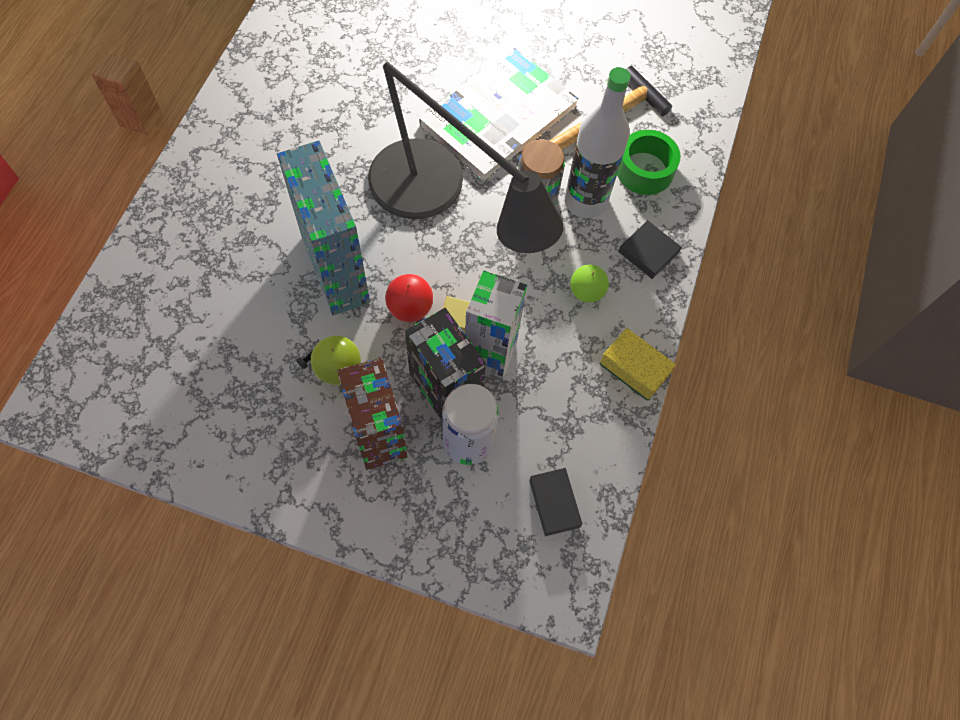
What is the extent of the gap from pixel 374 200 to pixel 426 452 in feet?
1.498

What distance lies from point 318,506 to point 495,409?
1.007 feet

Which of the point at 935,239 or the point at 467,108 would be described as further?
the point at 935,239

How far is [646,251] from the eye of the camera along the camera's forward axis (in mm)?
1363

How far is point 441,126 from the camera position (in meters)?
1.447

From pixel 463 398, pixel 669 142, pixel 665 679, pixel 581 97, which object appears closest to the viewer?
pixel 463 398

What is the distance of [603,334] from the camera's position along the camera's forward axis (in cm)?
132.3

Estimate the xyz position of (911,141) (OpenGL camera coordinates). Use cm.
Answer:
(118.3, 59.9, -226.1)

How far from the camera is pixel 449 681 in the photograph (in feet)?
6.018

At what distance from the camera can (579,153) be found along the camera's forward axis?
1.281 metres

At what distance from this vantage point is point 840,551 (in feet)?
6.503

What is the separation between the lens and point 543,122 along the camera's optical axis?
145.9cm

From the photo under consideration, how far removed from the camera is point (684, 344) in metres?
2.186

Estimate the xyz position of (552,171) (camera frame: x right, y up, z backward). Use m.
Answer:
(0.115, 0.299, -1.309)

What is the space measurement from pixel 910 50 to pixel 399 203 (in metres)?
2.082

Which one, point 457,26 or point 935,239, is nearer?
point 457,26

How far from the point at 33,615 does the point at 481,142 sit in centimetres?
151.8
